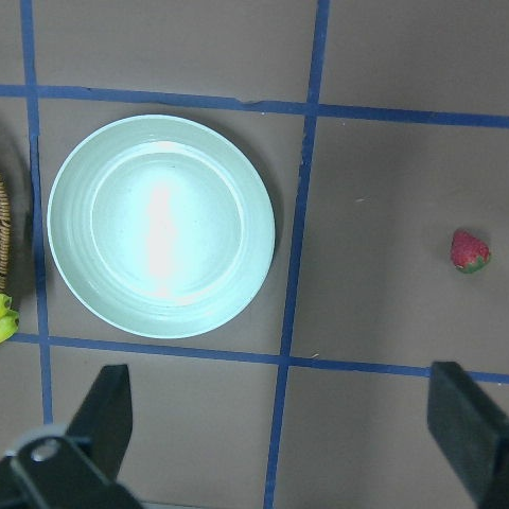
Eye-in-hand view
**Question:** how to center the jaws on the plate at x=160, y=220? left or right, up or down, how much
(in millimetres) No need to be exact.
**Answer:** 91 mm to the left, then 9 mm up

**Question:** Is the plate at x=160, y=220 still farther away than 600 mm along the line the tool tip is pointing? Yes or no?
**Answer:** no

